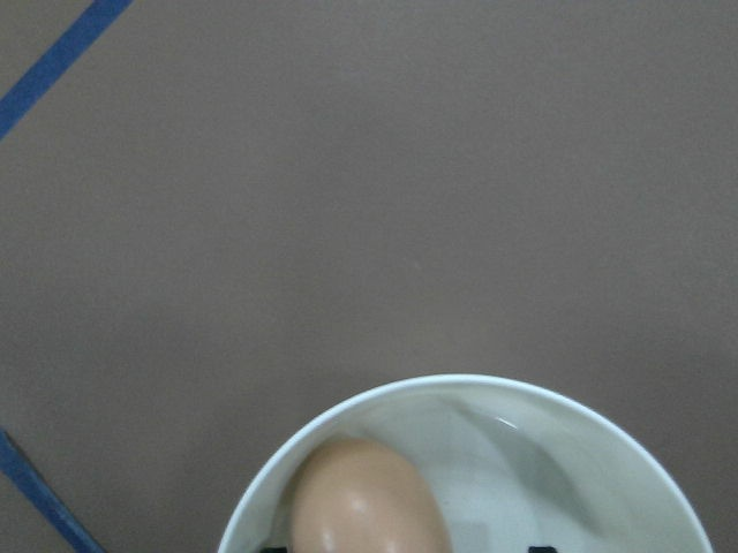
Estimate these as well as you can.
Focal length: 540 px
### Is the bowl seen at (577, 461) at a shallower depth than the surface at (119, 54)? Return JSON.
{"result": true}

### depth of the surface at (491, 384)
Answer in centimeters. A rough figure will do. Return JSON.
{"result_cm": 13}

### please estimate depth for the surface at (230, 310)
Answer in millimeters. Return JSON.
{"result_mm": 178}

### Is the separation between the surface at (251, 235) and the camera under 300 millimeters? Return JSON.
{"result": true}

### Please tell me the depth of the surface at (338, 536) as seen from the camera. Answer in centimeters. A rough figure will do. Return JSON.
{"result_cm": 13}

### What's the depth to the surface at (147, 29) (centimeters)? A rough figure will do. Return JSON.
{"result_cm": 18}

